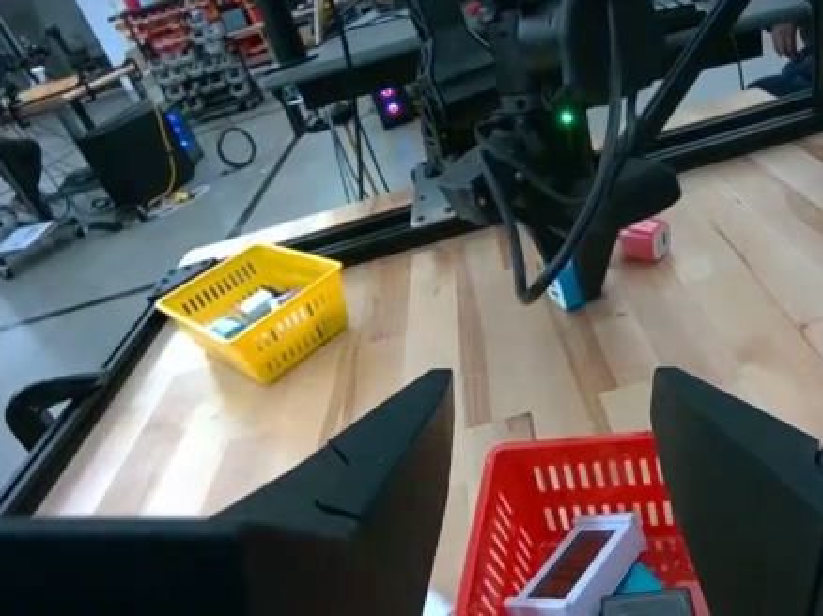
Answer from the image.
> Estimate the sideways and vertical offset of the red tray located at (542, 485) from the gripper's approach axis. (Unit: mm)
right by 8 millimetres and down by 130 millimetres
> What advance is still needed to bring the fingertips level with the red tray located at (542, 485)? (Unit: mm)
138 millimetres
